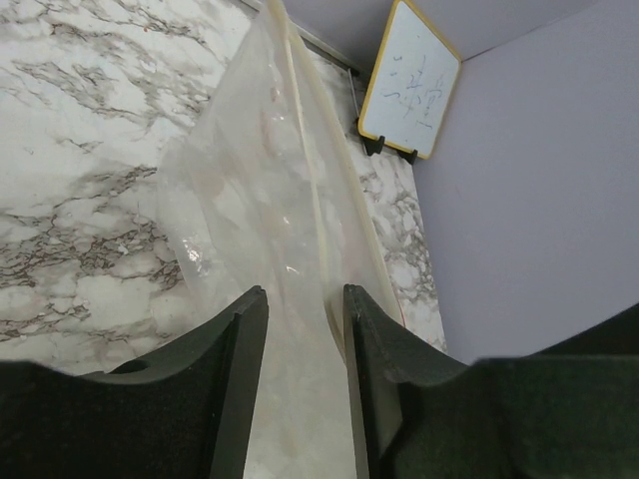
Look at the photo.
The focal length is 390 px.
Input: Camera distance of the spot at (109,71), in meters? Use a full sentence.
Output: The camera sees the spot at (109,71) at a depth of 0.34 m.
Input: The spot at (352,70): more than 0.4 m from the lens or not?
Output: Yes
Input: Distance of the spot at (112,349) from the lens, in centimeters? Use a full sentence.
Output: From the viewpoint of this photo, the spot at (112,349) is 30 cm away.
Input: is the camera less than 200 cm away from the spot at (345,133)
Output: Yes
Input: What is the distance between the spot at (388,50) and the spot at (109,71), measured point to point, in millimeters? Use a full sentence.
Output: The Euclidean distance from the spot at (388,50) to the spot at (109,71) measures 426 mm.
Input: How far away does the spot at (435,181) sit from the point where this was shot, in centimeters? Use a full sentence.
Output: The spot at (435,181) sits 86 cm from the camera.
